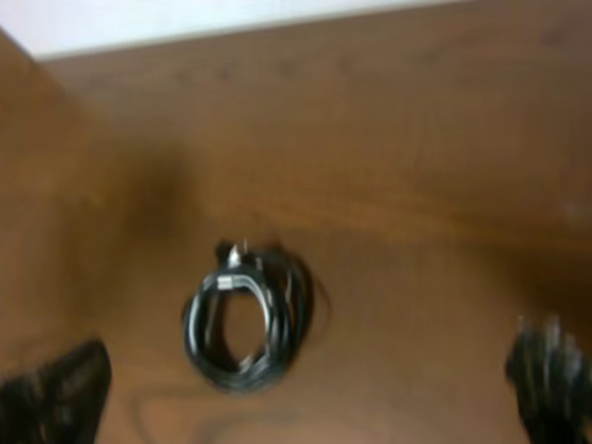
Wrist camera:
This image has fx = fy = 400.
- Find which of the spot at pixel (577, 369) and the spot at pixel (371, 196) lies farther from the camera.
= spot at pixel (371, 196)
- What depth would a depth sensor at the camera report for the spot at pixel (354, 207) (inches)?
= 16.2
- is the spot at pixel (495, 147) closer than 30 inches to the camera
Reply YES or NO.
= YES
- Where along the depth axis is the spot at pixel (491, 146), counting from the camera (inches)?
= 15.2
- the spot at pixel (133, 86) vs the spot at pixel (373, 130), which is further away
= spot at pixel (133, 86)
